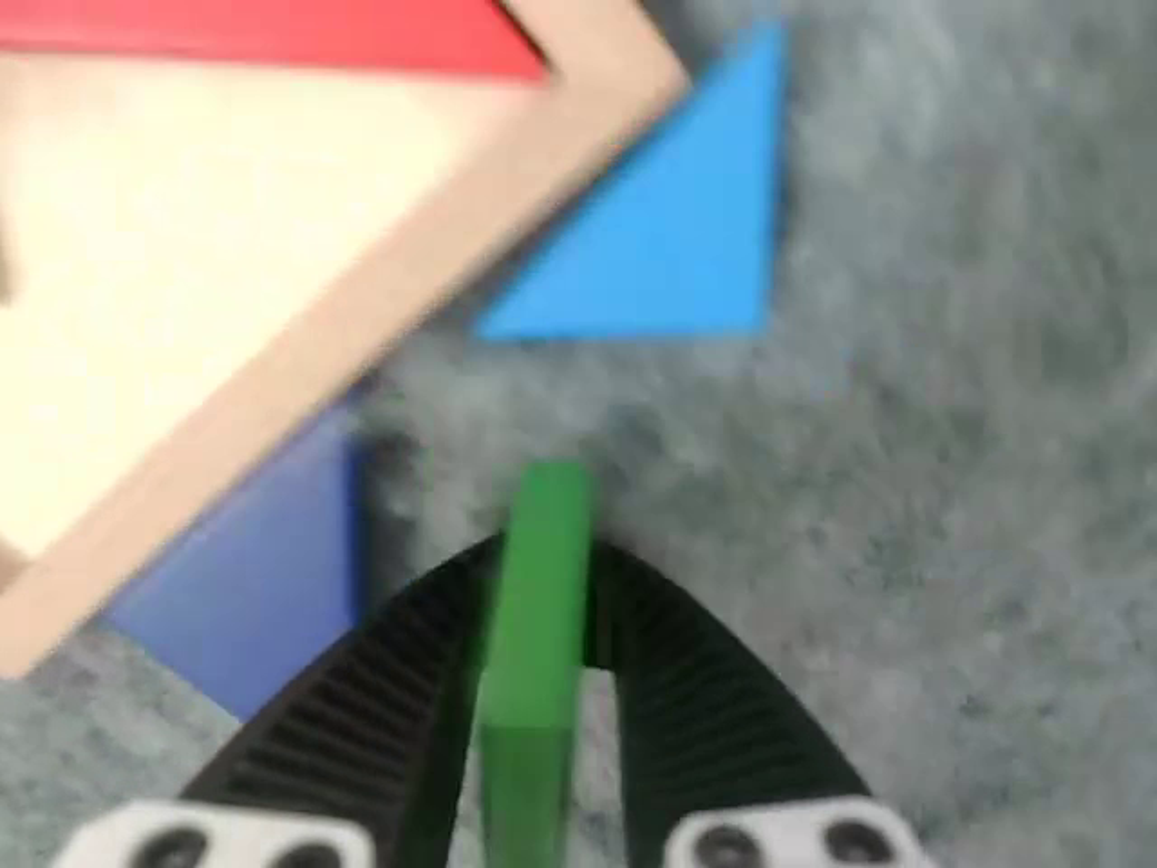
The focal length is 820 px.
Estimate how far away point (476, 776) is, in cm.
13.9
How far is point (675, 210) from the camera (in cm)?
8.9
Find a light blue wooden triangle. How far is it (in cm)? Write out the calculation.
Pixel: (660, 254)
Edges: (617, 167), (764, 312)
Size in pixels = √((764 - 617)² + (312 - 167)²) = 206 px
Physical size ≈ 2.3 cm
Distance from the camera = focal length · physical size / size in pixels = 820 · 2.3 / 206 = 9.2 cm
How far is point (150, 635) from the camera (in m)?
0.118
